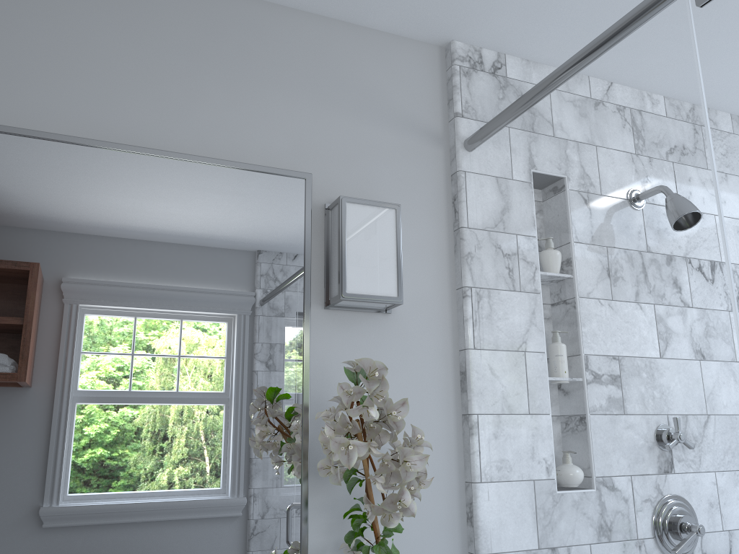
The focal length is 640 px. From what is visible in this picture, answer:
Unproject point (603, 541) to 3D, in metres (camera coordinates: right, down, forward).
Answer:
(1.37, 1.55, 3.74)

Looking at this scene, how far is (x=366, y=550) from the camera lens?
124cm

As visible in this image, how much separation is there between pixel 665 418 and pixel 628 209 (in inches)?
66.6

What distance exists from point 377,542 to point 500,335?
3.81m

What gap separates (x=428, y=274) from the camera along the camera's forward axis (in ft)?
5.48

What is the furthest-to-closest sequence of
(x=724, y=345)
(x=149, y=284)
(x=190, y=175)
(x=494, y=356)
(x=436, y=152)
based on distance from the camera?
(x=494, y=356), (x=724, y=345), (x=436, y=152), (x=190, y=175), (x=149, y=284)

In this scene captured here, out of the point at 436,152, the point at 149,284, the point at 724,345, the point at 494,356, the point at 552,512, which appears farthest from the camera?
the point at 494,356

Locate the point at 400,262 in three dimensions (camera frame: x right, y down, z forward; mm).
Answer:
(74, -34, 1538)

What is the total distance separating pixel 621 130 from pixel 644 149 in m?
0.26

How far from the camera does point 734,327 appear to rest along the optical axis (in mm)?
4330

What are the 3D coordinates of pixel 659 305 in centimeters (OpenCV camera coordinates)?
(207, 20, 456)

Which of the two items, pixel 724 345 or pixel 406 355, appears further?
pixel 724 345

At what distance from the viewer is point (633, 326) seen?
4.54 meters

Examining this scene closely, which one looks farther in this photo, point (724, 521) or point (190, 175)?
point (724, 521)

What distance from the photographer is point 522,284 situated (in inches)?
200

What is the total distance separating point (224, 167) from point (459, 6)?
0.76 metres

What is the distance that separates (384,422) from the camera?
3.96ft

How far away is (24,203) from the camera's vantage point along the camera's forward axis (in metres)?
1.29

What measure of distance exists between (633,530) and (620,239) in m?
2.16

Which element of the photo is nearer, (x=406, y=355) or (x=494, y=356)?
(x=406, y=355)

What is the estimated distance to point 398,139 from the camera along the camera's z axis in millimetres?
1728

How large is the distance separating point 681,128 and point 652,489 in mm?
2890

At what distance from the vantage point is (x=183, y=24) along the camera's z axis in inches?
61.1
